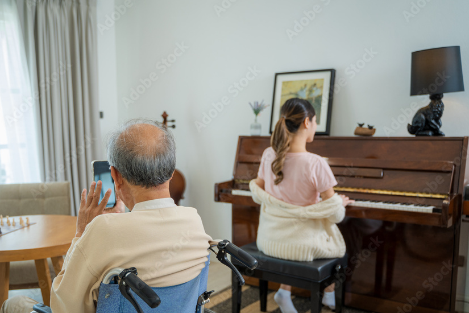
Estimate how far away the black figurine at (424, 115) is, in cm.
250.0
